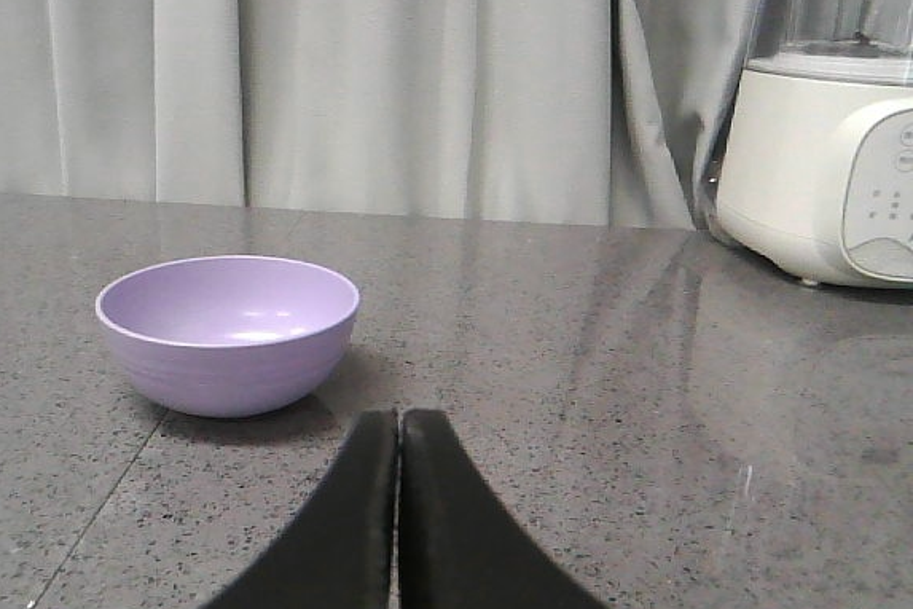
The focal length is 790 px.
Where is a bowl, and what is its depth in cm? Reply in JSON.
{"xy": [228, 330], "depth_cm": 46.8}
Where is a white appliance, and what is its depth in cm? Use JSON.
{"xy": [826, 169], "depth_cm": 60.7}
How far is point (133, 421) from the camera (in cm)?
40.4
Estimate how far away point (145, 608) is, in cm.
28.3
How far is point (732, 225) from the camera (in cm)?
72.3
